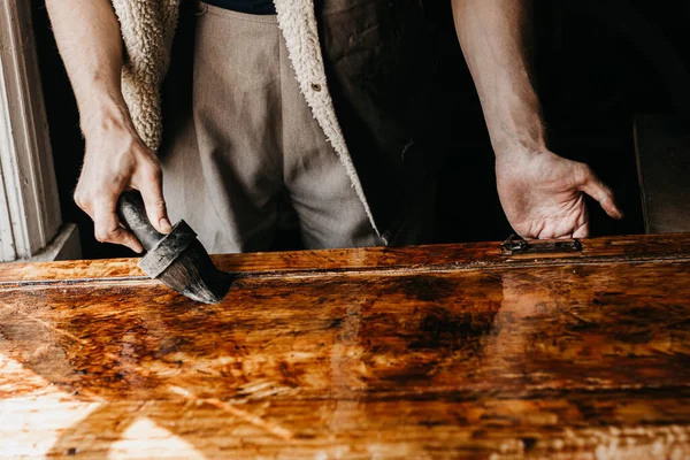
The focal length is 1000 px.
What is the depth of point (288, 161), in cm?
124.5
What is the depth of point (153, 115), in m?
1.179
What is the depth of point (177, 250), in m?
0.954
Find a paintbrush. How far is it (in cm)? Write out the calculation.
Pixel: (174, 254)
Endpoints: (117, 201), (221, 299)
Span in the image = √((221 − 117)² + (299 − 201)²) = 143 px
Actual span ≈ 13.8 cm
Depth = focal length × actual span ÷ span in the image = 1000 × 13.8 ÷ 143 = 96.5 cm
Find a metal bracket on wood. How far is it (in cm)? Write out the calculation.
Pixel: (538, 246)
Endpoints: (500, 246), (581, 246)
Span in the image = 581 − 500 = 81 px
Actual span ≈ 8.4 cm
Depth = focal length × actual span ÷ span in the image = 1000 × 8.4 ÷ 81 = 103.7 cm
